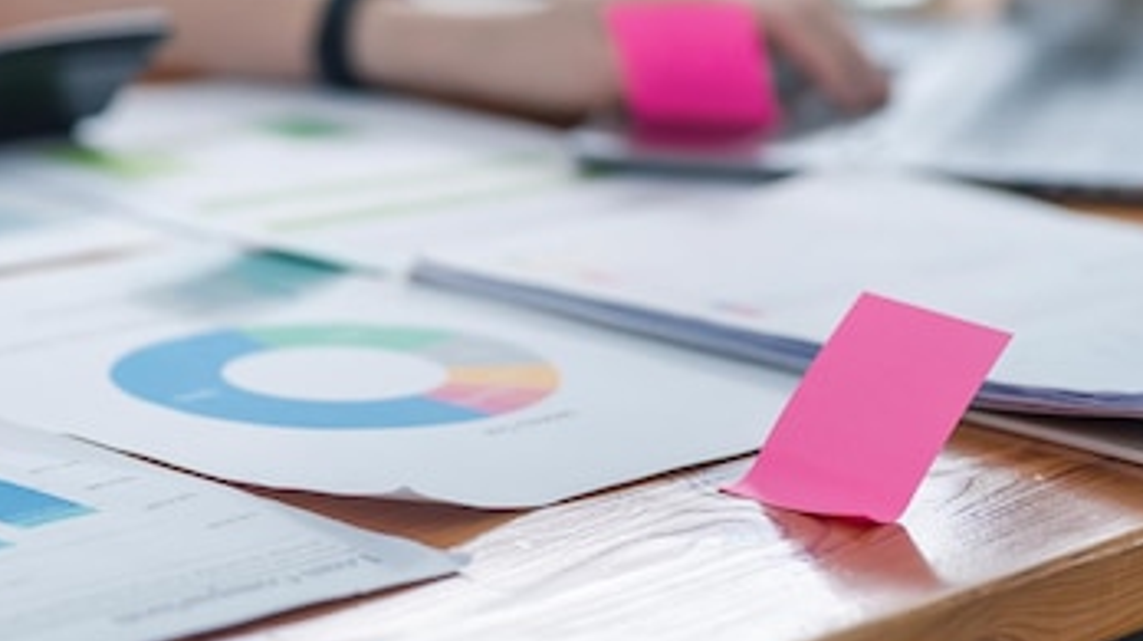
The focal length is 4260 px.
1. Check the photo: how much farther is the point at <651, 123> than the point at <215, 465>?
0.44 m
2. Need depth of the black smartwatch from the camera.
1.66 m
3. Say whether the pink sticky note at <872, 412> is located less than 0.62 m from the camera that shot this.
Nope
4. Does the point at <569, 412> or the point at <714, 133> sit farther from the camera?
The point at <714, 133>
